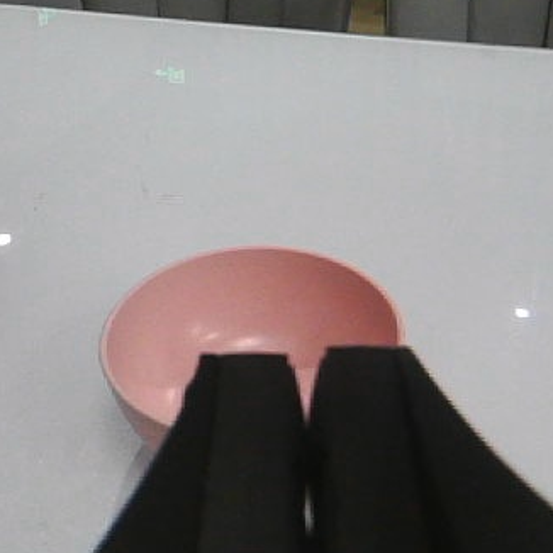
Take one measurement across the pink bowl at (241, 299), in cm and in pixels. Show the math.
Actual size ≈ 13.8 cm
Edge pixels: (103, 370), (385, 295)
Size in the image = sqrt((385 - 103)^2 + (370 - 295)^2) = 292 px
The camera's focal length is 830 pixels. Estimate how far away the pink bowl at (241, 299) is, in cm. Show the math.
Depth = focal length * actual size / size in the image = 830 * 13.8 / 292 = 39.2 cm
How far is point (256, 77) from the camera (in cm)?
80.7
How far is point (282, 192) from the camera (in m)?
0.605
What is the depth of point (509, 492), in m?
0.082
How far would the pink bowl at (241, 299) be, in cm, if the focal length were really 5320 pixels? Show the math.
Depth = focal length * actual size / size in the image = 5320 * 13.8 / 292 = 251.4 cm
